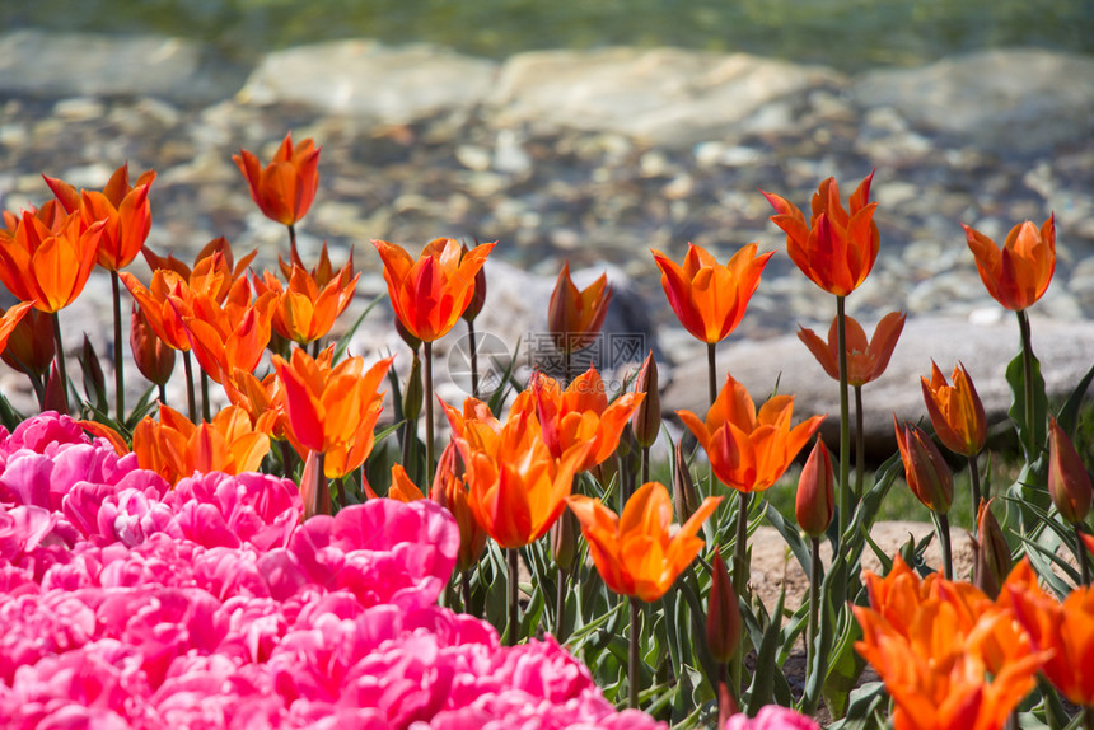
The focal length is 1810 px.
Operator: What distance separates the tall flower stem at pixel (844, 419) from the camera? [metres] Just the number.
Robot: 1.109
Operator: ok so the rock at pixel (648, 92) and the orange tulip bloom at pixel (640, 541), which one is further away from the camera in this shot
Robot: rock
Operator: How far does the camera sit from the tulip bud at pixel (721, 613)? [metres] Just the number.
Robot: 0.906
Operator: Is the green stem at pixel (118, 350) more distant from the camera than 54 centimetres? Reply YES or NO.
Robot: YES
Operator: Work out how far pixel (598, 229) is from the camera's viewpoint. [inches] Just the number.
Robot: 120.9
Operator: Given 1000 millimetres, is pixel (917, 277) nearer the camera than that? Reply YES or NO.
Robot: NO
